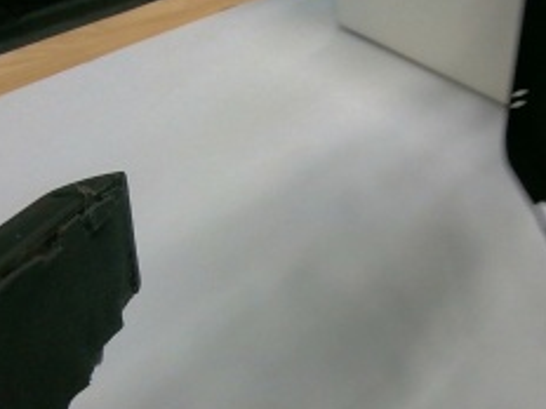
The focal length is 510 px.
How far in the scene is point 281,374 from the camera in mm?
219

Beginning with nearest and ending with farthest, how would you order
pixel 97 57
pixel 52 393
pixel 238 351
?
pixel 52 393, pixel 238 351, pixel 97 57

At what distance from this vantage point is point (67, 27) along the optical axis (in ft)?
5.826

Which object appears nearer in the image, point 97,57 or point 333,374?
point 333,374

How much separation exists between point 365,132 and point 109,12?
1.749 meters

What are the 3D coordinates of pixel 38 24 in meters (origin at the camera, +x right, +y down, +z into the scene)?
(-0.776, -0.605, 1.786)

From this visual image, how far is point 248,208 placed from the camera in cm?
28.6

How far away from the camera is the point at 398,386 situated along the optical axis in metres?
0.210

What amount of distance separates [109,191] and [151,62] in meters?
0.337

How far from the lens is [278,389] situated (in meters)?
0.215

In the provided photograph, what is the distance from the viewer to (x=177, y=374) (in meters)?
0.224

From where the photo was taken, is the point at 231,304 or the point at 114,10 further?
the point at 114,10

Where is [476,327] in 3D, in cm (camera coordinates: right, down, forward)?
(9.2, 5.6, 22.5)

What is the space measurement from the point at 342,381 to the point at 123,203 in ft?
0.512

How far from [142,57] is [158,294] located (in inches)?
8.81

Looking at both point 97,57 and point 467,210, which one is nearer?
point 467,210

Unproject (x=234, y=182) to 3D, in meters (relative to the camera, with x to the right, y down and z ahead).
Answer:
(-0.021, -0.013, 0.301)

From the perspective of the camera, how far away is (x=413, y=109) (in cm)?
33.7

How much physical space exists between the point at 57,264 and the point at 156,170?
0.802ft

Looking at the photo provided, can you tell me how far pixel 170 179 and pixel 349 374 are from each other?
15.4cm

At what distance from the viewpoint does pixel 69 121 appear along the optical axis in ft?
1.155

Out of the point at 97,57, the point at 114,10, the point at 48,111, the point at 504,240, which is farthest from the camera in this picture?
the point at 114,10

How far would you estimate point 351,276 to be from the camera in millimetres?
250
